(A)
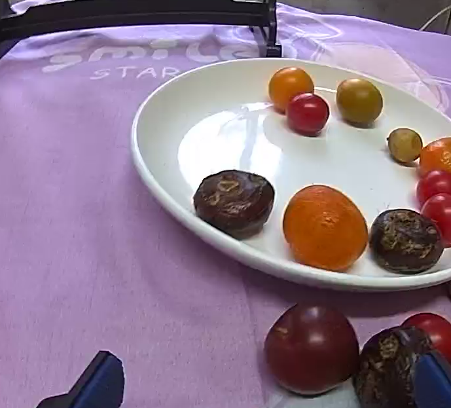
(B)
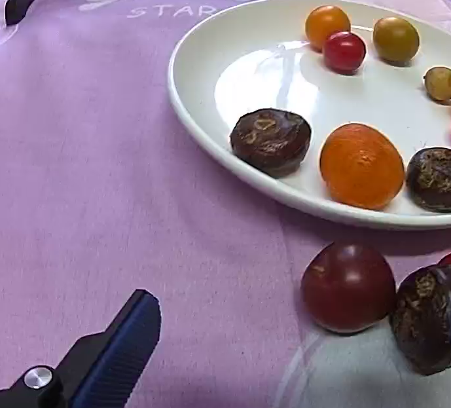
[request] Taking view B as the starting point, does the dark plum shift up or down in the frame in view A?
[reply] Down
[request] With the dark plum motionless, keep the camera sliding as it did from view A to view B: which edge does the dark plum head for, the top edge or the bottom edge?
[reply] The top edge
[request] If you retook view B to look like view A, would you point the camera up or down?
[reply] Up
